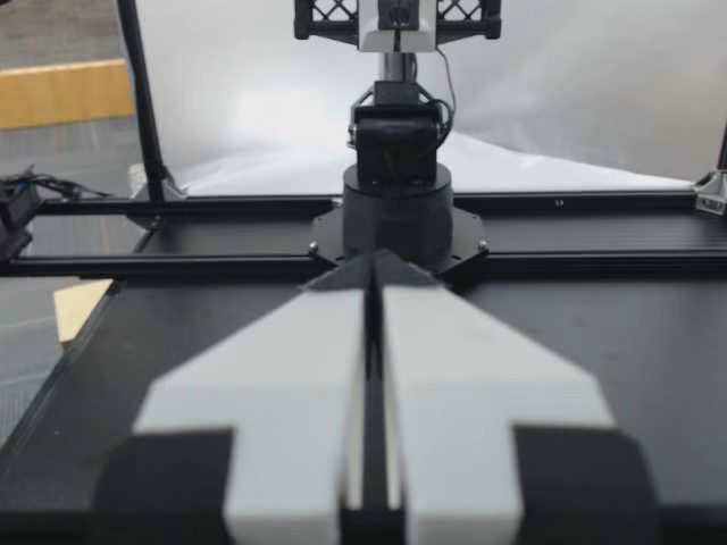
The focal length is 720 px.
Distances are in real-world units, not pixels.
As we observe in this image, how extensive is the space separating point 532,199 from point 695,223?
179mm

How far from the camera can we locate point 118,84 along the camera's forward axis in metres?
2.63

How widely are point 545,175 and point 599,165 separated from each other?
0.11m

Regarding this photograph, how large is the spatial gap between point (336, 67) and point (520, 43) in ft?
0.80

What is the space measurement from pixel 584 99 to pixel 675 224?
26.2 centimetres

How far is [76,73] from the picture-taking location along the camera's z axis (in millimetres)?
2587

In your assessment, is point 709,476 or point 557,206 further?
point 557,206

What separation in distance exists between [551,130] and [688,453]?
0.62 metres

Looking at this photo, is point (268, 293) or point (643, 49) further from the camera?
point (643, 49)

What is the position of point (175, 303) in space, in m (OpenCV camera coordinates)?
(-0.172, 0.019, 0.673)

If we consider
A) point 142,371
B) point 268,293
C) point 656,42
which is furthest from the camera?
point 656,42

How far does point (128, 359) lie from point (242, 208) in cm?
30.6

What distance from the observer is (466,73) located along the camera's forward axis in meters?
0.98

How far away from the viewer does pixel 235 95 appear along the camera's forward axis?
0.95m

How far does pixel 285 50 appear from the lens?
36.51 inches

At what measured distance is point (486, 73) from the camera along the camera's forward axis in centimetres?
97.9

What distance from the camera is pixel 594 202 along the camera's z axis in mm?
838

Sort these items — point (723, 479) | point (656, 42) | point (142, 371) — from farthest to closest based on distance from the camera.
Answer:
point (656, 42), point (142, 371), point (723, 479)

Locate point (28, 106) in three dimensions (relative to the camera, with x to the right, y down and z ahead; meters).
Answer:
(-1.192, -0.637, 2.599)

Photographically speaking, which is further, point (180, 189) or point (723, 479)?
point (180, 189)

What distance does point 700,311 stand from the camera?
0.63 meters

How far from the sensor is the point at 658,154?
996mm

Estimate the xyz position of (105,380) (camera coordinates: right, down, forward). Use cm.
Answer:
(-20.1, 7.7, 56.9)
